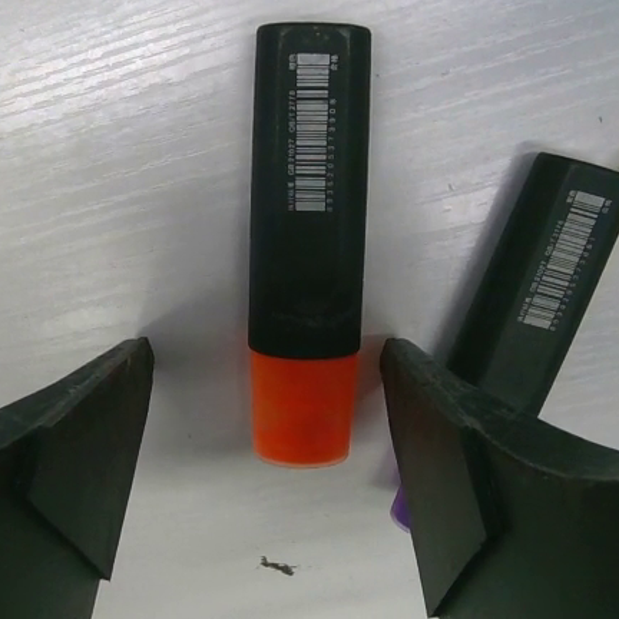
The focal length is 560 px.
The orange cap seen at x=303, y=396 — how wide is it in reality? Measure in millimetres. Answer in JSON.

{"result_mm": 25}

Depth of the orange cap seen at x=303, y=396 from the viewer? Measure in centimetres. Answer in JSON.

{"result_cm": 14}

